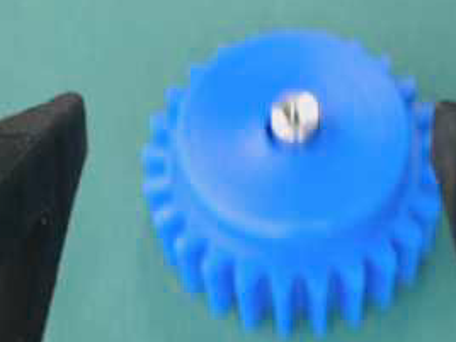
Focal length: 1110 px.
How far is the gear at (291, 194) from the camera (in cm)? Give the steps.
True span ≈ 7.9 cm
Opposite edges: (291, 31), (291, 332)
Span in pixels = 332 - 31 = 301 px
Depth = focal length * true span / span in pixels = 1110 * 7.9 / 301 = 29.1 cm
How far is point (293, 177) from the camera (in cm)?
26.8
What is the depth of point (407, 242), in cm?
27.5
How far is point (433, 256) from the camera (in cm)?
30.3
